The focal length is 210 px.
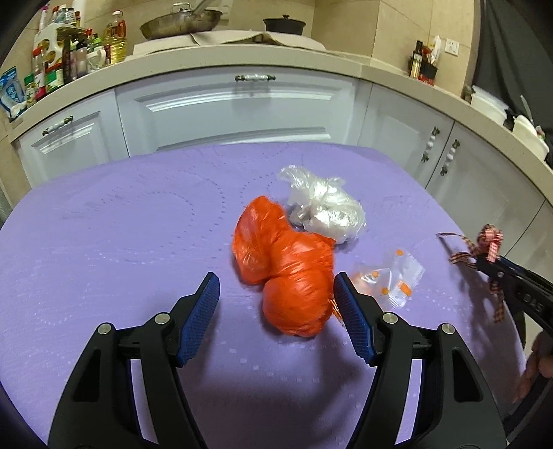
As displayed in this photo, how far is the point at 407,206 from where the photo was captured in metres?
0.23

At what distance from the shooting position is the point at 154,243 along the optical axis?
16.5cm

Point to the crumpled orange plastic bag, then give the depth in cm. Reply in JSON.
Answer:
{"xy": [286, 269], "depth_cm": 11.8}

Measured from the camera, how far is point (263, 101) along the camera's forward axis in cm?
57.1

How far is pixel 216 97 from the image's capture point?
0.51 meters

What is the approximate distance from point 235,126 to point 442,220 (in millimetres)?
584

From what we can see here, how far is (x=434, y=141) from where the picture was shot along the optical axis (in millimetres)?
461

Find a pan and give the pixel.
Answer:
(180, 24)

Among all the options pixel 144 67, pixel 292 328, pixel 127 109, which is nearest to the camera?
pixel 292 328

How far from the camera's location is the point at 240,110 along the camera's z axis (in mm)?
561

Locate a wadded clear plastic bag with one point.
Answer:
[325, 210]

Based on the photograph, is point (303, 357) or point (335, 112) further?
point (335, 112)

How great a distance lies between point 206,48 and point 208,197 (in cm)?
46.0

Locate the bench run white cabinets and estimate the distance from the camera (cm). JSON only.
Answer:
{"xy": [241, 107], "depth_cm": 55.7}

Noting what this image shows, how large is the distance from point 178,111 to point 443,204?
817 mm

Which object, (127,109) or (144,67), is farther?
(127,109)

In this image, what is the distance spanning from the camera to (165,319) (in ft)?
0.23

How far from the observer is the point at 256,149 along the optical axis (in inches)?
11.80

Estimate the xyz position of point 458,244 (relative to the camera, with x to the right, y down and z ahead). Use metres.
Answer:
(0.226, 0.026, 0.194)

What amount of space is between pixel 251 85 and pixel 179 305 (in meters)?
0.62

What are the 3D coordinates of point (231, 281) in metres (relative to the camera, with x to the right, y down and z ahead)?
(-0.034, 0.042, 0.149)
